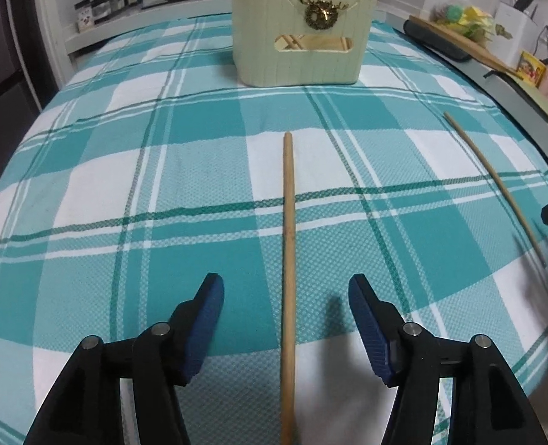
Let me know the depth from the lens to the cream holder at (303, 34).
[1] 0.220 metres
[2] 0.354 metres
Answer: [1]
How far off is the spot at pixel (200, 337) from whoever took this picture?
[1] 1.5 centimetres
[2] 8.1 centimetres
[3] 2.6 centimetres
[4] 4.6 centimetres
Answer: [2]
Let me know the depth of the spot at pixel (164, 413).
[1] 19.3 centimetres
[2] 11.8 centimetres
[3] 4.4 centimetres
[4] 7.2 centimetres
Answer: [3]
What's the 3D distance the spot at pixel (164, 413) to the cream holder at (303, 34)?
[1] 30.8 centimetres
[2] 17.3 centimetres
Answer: [1]
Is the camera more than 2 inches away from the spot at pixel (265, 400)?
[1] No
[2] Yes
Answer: [2]
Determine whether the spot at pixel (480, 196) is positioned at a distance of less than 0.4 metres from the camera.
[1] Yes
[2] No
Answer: [1]
